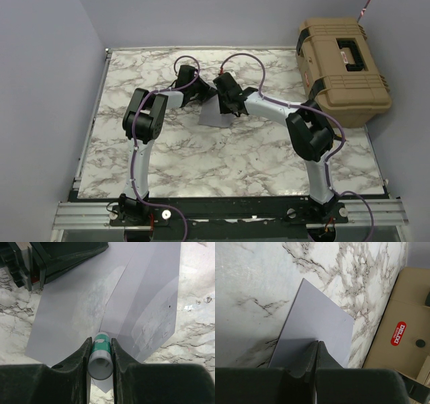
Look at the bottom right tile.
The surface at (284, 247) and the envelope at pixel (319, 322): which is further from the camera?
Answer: That's the envelope at pixel (319, 322).
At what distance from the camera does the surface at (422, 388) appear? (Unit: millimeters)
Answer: It's roughly 386 millimeters from the lens.
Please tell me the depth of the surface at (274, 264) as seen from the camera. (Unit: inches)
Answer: It's about 3.2 inches away.
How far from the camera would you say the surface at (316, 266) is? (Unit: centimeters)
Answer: Close to 11.1 centimeters.
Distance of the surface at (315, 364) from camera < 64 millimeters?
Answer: no
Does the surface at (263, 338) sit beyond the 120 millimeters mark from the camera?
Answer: no
